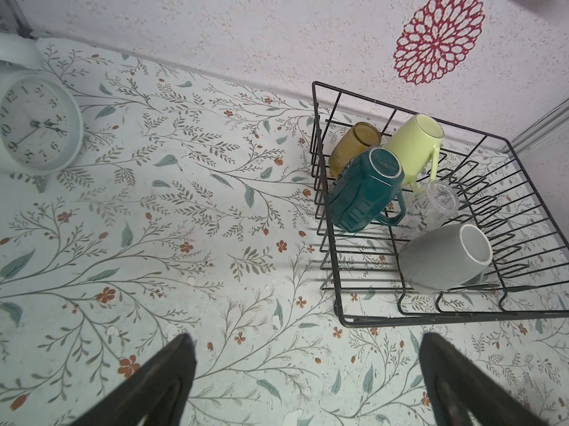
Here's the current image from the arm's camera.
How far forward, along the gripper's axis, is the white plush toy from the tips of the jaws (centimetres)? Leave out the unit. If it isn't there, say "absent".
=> absent
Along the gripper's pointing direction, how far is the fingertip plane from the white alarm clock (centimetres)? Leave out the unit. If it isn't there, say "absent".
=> 20.1
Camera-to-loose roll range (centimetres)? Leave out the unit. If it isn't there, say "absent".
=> absent
